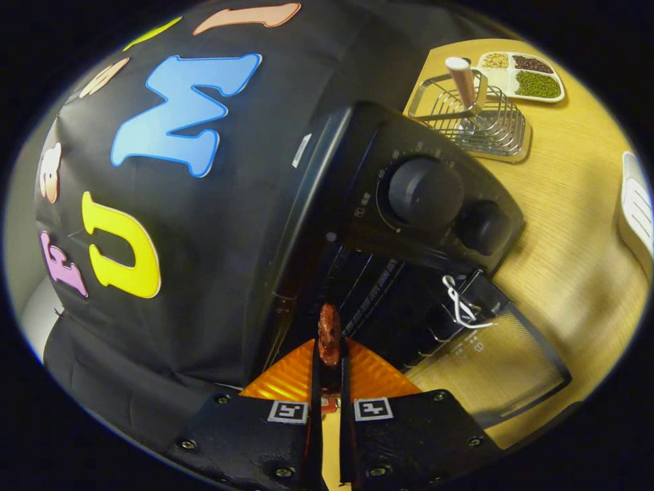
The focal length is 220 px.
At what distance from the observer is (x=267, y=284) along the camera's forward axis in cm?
13.2

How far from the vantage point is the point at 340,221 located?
0.10m

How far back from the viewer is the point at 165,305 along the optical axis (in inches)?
18.99

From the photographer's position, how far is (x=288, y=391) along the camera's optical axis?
73mm

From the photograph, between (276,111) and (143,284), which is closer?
(276,111)

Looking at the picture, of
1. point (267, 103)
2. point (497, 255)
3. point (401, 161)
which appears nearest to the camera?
point (401, 161)

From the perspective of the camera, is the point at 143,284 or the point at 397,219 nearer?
the point at 397,219

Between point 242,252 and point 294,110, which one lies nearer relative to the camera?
point 294,110

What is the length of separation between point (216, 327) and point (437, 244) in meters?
0.64

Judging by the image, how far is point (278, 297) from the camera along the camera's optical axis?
0.11 metres

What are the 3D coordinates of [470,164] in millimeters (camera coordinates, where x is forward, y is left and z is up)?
(95, -81, 52)

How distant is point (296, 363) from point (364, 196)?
0.328ft

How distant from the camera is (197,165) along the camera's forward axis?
37.0 cm

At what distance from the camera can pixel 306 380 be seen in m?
0.08

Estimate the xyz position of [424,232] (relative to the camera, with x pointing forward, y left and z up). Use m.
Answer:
(0.110, -0.053, 0.008)

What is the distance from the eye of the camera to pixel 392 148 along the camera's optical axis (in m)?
0.08

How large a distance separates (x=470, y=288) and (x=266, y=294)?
15.7 cm

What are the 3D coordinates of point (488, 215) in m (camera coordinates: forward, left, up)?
(0.103, -0.096, 0.021)

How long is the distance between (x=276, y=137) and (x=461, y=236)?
0.39 meters

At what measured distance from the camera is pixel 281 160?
0.39m

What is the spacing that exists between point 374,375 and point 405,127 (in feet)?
0.42

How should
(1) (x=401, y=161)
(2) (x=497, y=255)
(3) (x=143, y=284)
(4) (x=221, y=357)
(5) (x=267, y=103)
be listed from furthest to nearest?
(4) (x=221, y=357), (3) (x=143, y=284), (5) (x=267, y=103), (2) (x=497, y=255), (1) (x=401, y=161)

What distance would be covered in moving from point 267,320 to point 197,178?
40.9 cm
